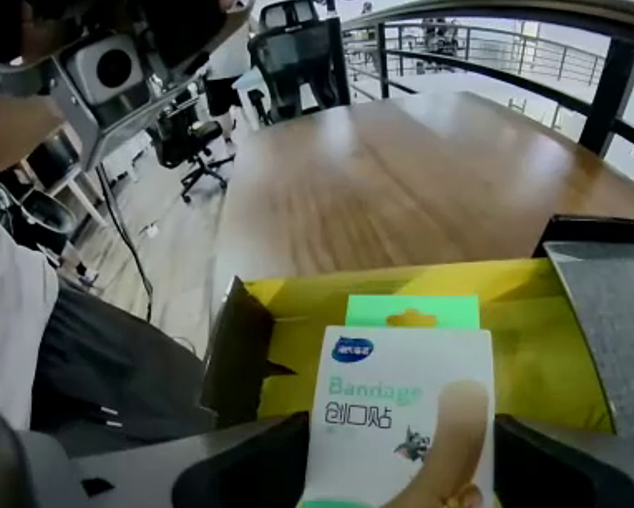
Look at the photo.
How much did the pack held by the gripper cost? Can't tell from the photo.
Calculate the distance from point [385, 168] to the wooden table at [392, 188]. about 0.048 meters
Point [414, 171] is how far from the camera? about 0.305 meters
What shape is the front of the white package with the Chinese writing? It looks like an upright rectangle.
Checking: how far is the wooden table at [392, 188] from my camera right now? about 0.291 meters
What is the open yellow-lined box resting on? It seems to be the wooden table.
